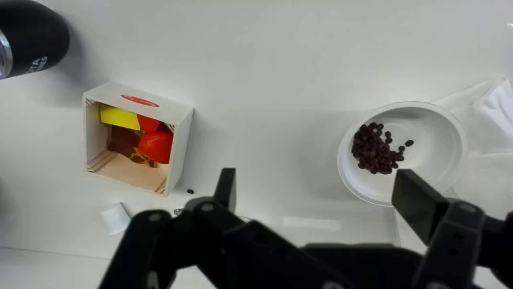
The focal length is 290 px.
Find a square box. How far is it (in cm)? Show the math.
Position in the image: (107, 163)
Edge pixels: (118, 180), (145, 92)
Apparent span = √((145 − 118)² + (180 − 92)²) = 92 px
Actual span ≈ 14.4 cm
Distance from the camera = focal length × actual span / apparent span = 290 × 14.4 / 92 = 45.4 cm
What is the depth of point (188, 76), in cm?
41.7
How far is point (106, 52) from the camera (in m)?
0.417
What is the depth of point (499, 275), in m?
0.114
